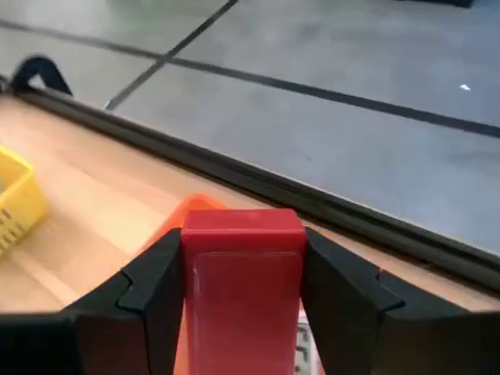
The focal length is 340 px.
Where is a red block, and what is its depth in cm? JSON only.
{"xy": [242, 245], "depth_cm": 9.0}
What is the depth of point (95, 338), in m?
0.042
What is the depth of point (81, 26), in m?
2.665
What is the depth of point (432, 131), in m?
1.459
